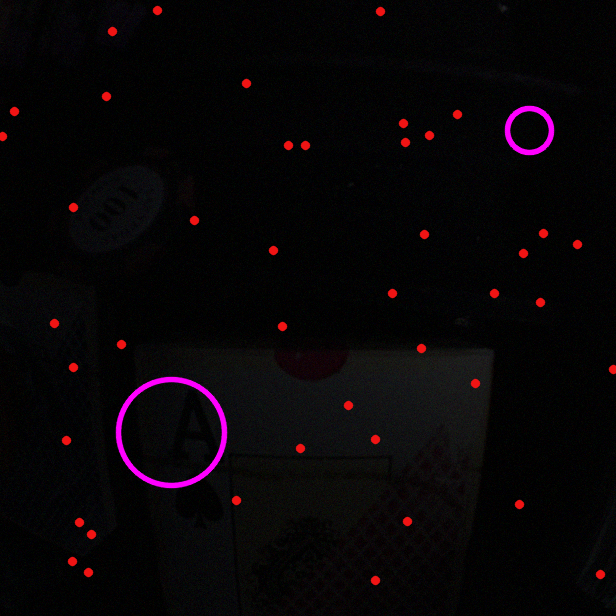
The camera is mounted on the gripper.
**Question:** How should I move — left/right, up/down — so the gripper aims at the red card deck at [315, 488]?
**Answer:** Adjust 0.001 metres to the right and 0.026 metres up.

